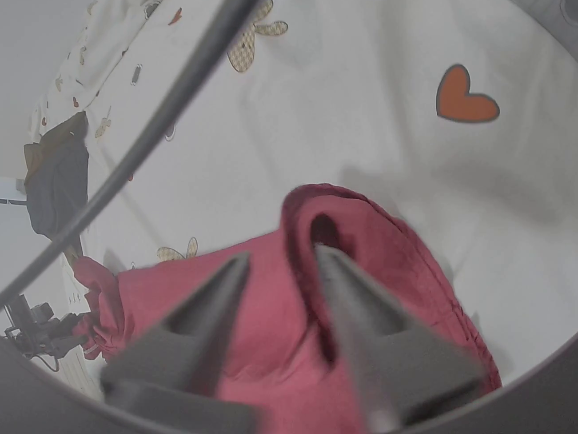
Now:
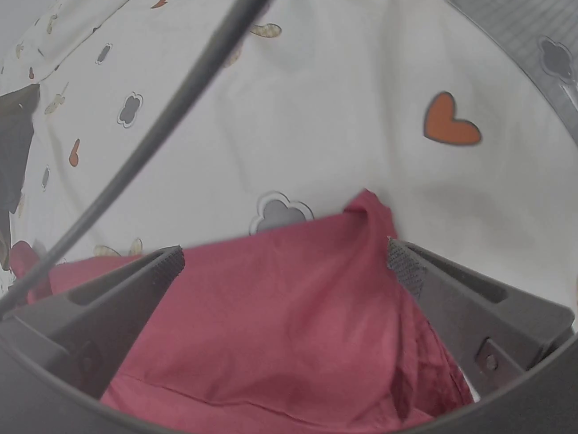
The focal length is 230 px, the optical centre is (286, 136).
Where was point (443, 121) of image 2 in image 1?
[457, 98]
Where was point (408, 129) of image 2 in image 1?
[421, 110]
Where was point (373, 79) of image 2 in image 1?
[381, 62]
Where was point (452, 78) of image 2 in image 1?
[463, 48]
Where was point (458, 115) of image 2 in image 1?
[473, 89]
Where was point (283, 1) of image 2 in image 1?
out of view
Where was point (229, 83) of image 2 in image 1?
[248, 87]
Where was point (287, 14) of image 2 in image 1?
[290, 7]
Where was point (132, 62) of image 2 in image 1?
[162, 79]
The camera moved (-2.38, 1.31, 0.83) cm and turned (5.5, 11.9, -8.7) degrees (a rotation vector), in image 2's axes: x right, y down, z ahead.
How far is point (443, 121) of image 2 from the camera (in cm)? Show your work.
In image 1: (457, 98)
Lens distortion: too large to triangulate
Depth by eye ≈ 13.5 cm
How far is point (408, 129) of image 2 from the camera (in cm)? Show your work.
In image 1: (421, 110)
Lens distortion: too large to triangulate
Depth by eye ≈ 14.2 cm
